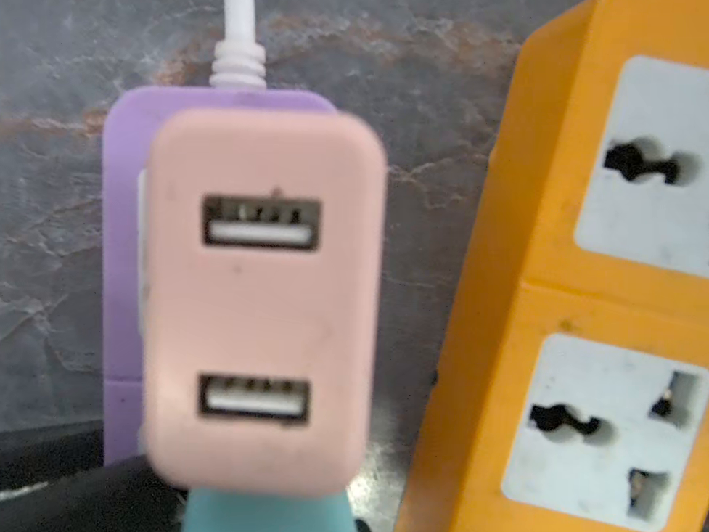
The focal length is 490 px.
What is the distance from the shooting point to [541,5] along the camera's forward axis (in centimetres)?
12.8

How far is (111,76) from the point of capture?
0.380 ft

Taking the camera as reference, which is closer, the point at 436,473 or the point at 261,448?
the point at 261,448

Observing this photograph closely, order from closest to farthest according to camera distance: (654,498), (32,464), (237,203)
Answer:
(237,203)
(32,464)
(654,498)

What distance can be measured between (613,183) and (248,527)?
3.40 inches

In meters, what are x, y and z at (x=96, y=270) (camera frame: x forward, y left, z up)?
(0.121, 0.069, -0.001)

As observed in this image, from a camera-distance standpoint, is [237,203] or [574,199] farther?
[574,199]

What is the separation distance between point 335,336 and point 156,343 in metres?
0.02

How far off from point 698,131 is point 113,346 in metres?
0.12

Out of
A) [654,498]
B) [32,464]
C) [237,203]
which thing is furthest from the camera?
[654,498]

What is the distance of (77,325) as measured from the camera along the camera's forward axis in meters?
0.12

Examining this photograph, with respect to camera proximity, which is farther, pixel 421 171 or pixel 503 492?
pixel 421 171

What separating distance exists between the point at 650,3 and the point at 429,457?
3.87 inches

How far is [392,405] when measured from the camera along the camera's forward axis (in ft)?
0.45

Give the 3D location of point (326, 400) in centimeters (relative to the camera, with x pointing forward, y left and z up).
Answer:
(5.3, 0.3, -1.4)

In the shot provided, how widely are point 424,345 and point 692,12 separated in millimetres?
82

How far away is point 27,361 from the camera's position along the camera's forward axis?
121 millimetres

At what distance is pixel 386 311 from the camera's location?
0.13 meters

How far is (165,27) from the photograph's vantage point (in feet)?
0.38

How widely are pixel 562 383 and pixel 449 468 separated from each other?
3.0 centimetres

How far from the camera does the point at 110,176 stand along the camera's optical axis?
90mm

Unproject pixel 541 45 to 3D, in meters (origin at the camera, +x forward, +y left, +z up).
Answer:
(0.117, -0.039, 0.045)

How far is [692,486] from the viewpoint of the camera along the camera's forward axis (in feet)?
0.37
